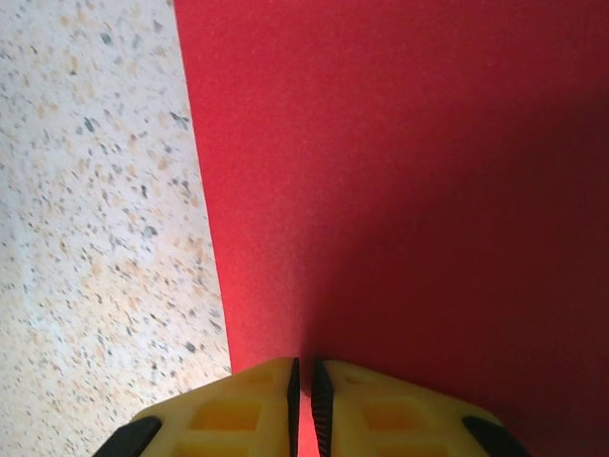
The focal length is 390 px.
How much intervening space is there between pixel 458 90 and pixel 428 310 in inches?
1.57

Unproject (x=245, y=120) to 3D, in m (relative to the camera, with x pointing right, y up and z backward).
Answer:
(-0.013, 0.024, -0.086)

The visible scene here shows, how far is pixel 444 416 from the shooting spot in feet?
0.203

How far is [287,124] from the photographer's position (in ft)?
0.265

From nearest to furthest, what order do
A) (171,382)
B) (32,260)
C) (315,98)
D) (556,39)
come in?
(556,39)
(315,98)
(171,382)
(32,260)

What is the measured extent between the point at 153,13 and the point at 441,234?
0.279 feet

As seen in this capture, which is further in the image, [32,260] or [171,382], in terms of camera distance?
[32,260]

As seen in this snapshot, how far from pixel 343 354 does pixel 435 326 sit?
23 mm

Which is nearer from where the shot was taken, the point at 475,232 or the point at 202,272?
the point at 475,232

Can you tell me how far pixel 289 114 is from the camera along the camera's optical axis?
3.14 inches

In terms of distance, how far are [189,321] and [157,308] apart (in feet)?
0.046

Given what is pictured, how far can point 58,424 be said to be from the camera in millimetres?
186

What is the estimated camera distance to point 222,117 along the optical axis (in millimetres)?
89

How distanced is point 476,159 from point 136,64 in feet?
0.287

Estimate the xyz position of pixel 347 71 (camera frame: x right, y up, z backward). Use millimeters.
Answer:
(8, 29, -72)

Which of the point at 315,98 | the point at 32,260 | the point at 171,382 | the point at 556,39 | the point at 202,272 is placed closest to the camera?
the point at 556,39

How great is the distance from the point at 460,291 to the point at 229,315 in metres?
0.059

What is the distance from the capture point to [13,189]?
0.155 metres

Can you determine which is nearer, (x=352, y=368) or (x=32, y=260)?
(x=352, y=368)

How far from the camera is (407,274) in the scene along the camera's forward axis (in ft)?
0.245

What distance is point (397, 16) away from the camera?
2.56 inches

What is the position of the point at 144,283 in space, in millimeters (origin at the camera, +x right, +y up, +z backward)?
(-51, -17, -122)

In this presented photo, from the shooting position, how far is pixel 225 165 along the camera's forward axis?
9.2 cm
